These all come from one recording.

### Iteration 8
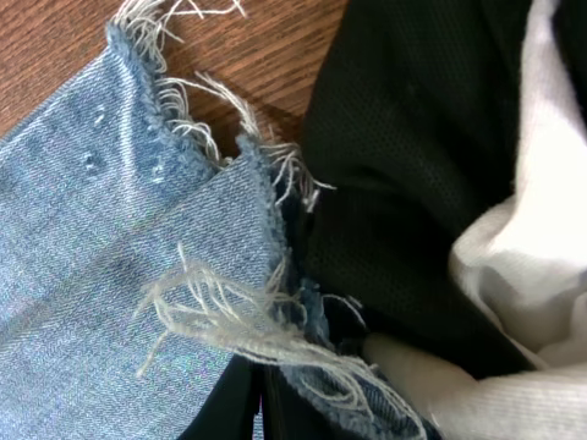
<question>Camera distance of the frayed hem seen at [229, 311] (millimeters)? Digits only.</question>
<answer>93</answer>
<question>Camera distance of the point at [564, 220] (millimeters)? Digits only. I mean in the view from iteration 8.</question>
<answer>71</answer>
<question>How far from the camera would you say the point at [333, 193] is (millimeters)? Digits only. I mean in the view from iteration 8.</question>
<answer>86</answer>

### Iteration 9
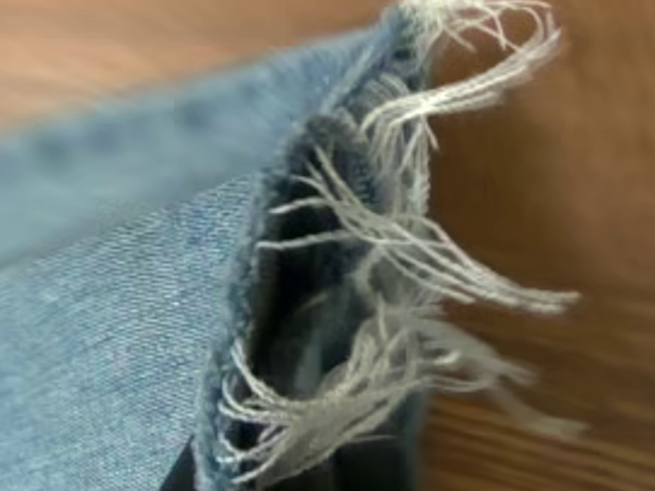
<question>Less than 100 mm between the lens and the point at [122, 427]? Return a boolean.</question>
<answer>False</answer>
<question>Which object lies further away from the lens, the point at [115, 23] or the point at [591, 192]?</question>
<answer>point at [115, 23]</answer>
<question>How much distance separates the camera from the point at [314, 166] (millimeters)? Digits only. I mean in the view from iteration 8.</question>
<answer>84</answer>

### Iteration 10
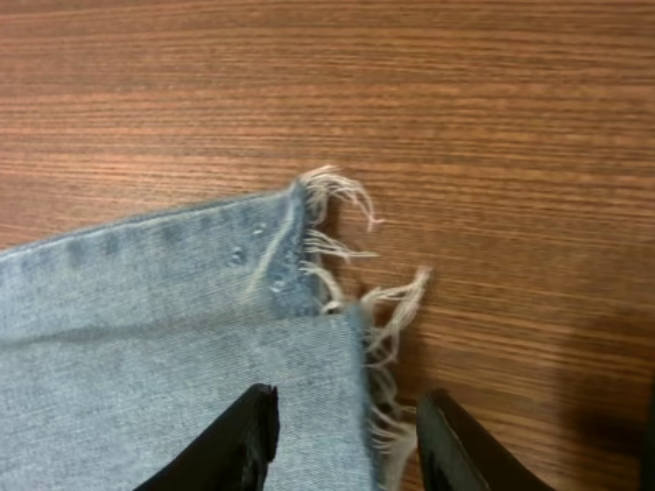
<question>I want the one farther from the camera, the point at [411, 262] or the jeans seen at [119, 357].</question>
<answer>jeans seen at [119, 357]</answer>
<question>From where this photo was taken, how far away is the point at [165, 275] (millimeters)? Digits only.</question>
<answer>162</answer>
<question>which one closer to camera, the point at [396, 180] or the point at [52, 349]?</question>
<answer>point at [396, 180]</answer>
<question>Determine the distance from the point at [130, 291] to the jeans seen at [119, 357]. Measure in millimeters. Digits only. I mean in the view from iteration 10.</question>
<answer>24</answer>
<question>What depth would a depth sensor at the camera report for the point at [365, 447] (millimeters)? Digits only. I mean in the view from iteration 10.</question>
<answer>129</answer>
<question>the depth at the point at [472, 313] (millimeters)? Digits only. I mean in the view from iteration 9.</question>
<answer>150</answer>
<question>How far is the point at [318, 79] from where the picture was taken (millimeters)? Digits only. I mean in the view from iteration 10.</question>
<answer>156</answer>
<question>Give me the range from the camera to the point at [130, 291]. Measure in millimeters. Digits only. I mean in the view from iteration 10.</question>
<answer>166</answer>
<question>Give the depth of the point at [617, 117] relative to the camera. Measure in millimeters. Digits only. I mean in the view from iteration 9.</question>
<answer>146</answer>
